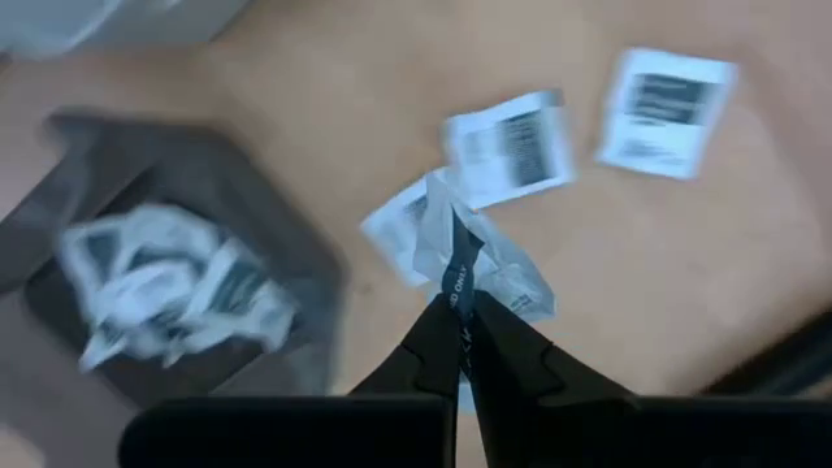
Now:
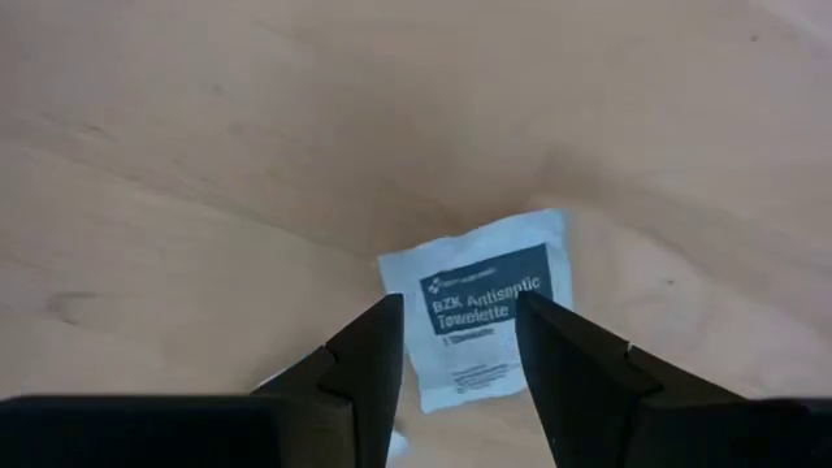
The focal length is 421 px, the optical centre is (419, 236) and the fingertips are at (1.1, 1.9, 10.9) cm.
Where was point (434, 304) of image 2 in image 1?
[641, 93]
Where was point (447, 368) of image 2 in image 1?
[625, 137]
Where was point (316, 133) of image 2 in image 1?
out of view
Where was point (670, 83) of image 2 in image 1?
out of view
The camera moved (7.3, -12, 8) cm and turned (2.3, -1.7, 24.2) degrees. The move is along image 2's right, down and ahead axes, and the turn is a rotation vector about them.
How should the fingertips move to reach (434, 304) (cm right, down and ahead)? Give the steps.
Match in image 1: (641, 93)
Lens distortion: small
Without the rotation = (641, 93) rotated by (-2.3, 1.7, -24.2) degrees = (578, 29)
Disparity in y = 29 - 304 = -275 px
Pixels from centre = 29 - 236 = -207 px
Depth = (focal length * move down - pixels from centre * move ahead) / disparity = (421 * (-12) - (-207) * 8) / (-275) = (-5052 - (-1656)) / (-275) = -3396 / (-275) = 12.3 cm
Right of the camera = (x - centre x) * depth / focal length = (434 - 419) * 12.3 / 421 = 0.4 cm
Down from the camera = (y - centre y) * depth / focal length = (304 - 236) * 12.3 / 421 = 2.0 cm
From the fingertips = (right, down, depth) - fingertips = (0.4, 2.0, 12.3) - (1.1, 1.9, 10.9) = (-0.7, 0.1, 1.4) cm
Between the fingers? maybe
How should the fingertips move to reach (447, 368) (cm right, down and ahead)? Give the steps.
Match in image 1: (625, 137)
Lens distortion: small
Without the rotation = (625, 137) rotated by (-2.3, 1.7, -24.2) degrees = (582, 75)
Disparity in y = 75 - 368 = -293 px
Pixels from centre = 75 - 236 = -161 px
Depth = (focal length * move down - pixels from centre * move ahead) / disparity = (421 * (-12) - (-161) * 8) / (-293) = (-5052 - (-1288)) / (-293) = -3764 / (-293) = 12.8 cm
Right of the camera = (x - centre x) * depth / focal length = (447 - 419) * 12.8 / 421 = 0.9 cm
Down from the camera = (y - centre y) * depth / focal length = (368 - 236) * 12.8 / 421 = 4.0 cm
From the fingertips = (right, down, depth) - fingertips = (0.9, 4.0, 12.8) - (1.1, 1.9, 10.9) = (-0.2, 2.1, 1.9) cm
Between the fingers? no
